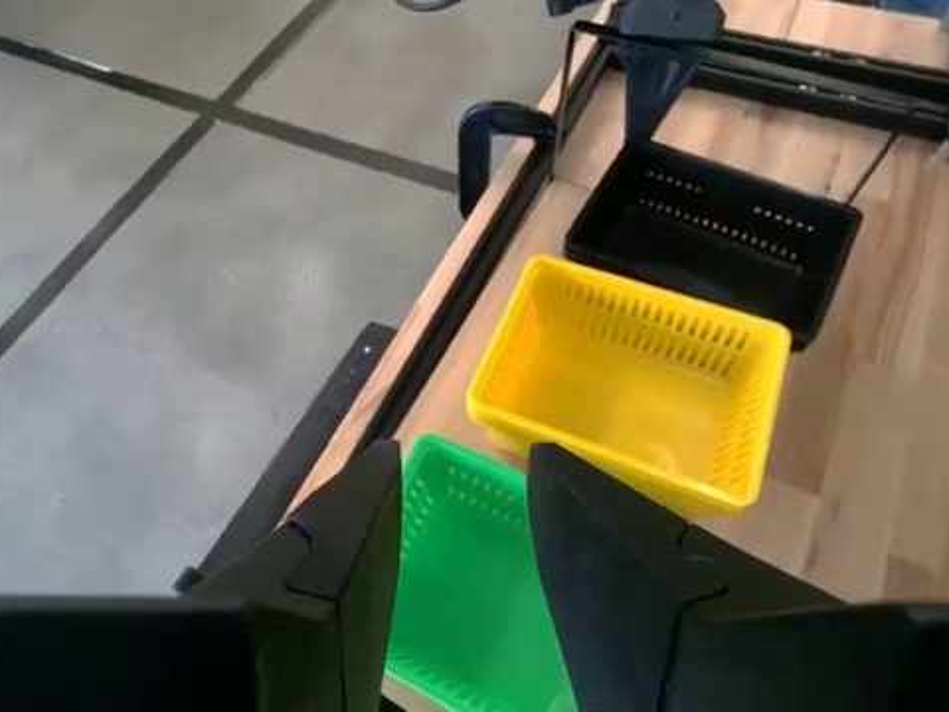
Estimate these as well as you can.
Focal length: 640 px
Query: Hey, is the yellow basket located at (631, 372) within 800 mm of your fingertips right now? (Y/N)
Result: Y
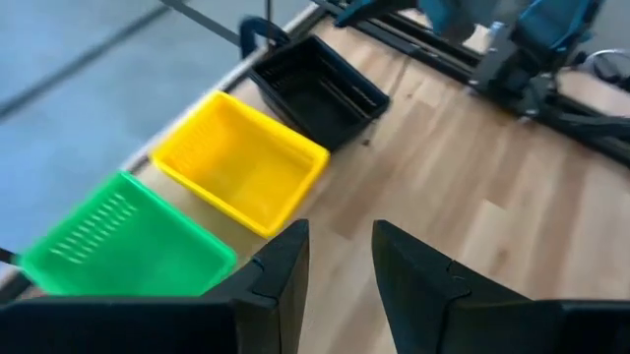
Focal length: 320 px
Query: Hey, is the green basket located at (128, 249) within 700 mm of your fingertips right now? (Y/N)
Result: Y
